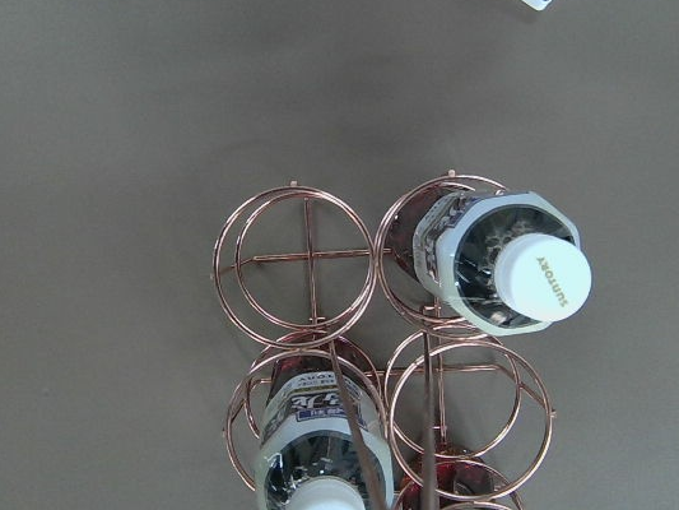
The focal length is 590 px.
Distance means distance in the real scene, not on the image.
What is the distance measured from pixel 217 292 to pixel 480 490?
22.3cm

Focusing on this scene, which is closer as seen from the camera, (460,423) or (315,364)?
(315,364)

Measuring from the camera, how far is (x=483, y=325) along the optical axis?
0.261 m

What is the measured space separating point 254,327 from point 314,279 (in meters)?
0.056

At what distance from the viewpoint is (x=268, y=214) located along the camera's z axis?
16.86 inches

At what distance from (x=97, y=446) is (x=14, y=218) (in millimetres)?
178

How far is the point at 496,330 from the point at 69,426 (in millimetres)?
336

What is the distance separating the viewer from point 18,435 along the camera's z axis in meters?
0.440

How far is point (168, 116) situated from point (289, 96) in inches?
3.46

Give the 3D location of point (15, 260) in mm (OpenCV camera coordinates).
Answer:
(-235, 4, 433)

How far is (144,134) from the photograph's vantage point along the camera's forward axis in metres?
0.425

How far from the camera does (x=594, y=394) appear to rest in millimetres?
431

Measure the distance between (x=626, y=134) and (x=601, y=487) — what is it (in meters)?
0.257

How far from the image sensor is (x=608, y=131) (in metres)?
0.418

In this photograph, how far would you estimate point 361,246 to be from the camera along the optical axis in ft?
1.404

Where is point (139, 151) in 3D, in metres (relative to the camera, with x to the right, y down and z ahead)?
(-0.144, -0.075, 0.426)

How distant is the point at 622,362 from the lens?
1.407ft

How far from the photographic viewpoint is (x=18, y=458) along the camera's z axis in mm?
441

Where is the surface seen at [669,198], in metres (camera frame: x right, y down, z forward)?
(0.235, -0.040, 0.421)

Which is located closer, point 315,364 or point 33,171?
point 315,364
